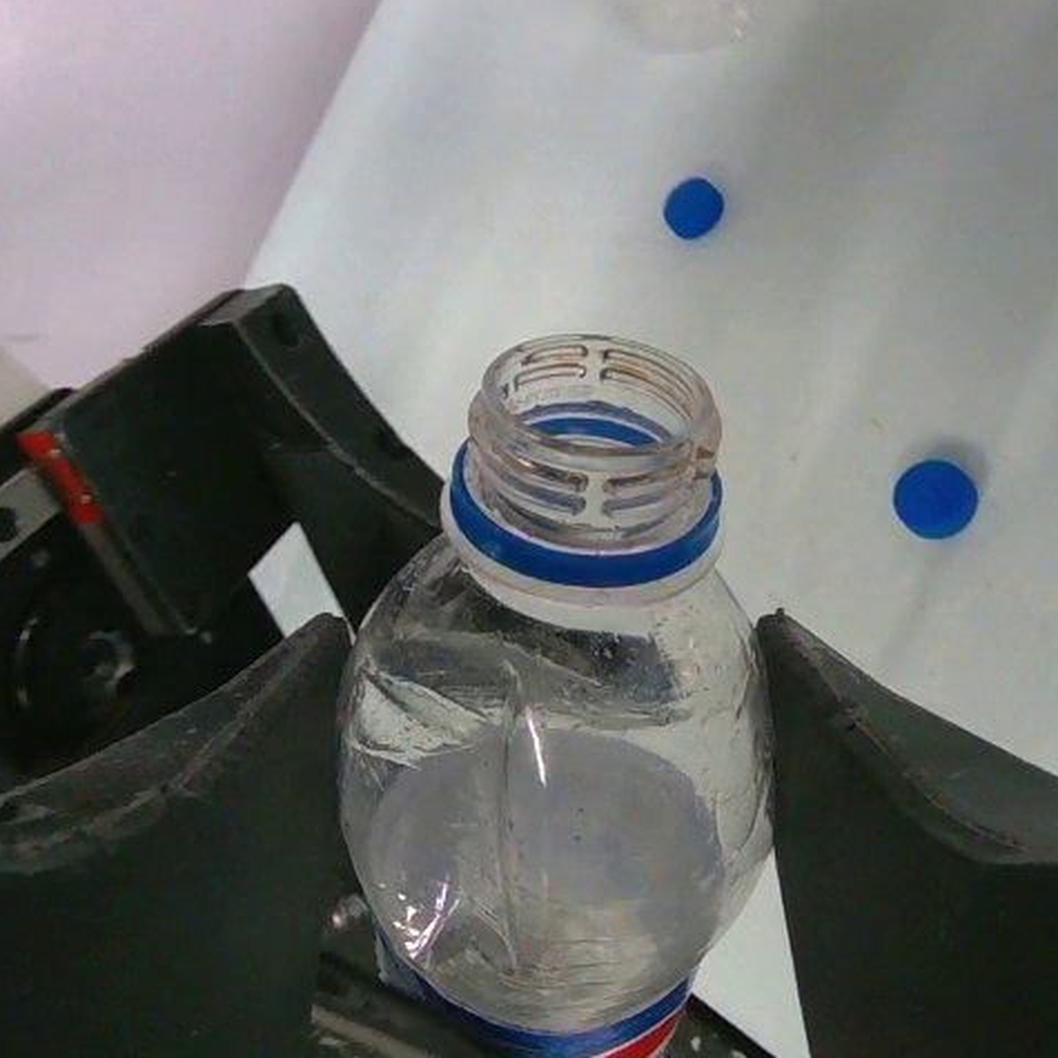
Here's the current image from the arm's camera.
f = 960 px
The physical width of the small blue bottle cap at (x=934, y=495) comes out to 3 centimeters.
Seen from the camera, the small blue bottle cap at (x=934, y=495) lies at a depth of 38 centimeters.
